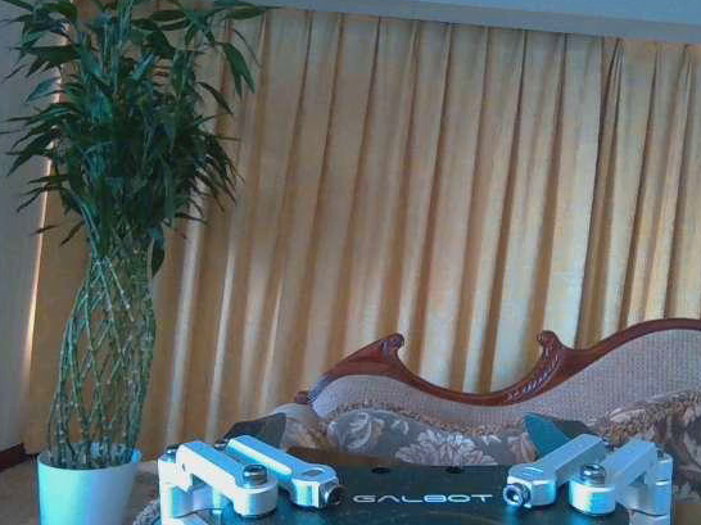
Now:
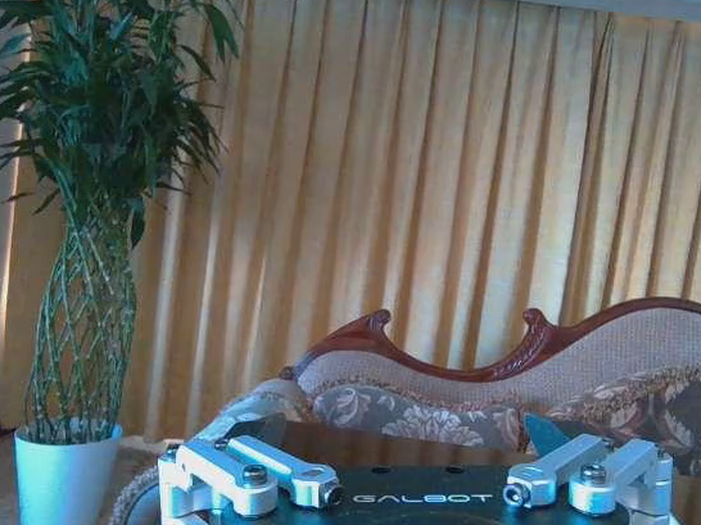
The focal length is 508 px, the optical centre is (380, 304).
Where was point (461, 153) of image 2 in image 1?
[473, 178]
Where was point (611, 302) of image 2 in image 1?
[628, 323]
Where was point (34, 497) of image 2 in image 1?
[54, 521]
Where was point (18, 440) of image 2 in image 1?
[40, 465]
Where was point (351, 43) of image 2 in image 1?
[363, 74]
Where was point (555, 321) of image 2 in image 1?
[570, 343]
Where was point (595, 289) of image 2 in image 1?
[611, 310]
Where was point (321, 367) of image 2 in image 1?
[336, 392]
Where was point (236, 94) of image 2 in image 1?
[253, 126]
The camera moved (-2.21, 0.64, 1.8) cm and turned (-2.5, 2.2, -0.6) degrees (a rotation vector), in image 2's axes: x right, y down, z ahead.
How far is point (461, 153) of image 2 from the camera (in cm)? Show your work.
Match in image 1: (473, 178)
Lens distortion: small
With the camera's turn undone = (473, 178) rotated by (2.5, -2.2, 0.6) degrees = (455, 156)
Parallax in x = 455 - 461 = -6 px, too small to triangulate
Depth by eye: about 235.6 cm
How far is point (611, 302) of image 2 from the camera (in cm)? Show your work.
Match in image 1: (628, 323)
Lens distortion: small
With the camera's turn undone = (628, 323) rotated by (2.5, -2.2, 0.6) degrees = (604, 303)
Parallax in x = 604 - 611 = -7 px, too small to triangulate
Depth by eye: about 239.9 cm
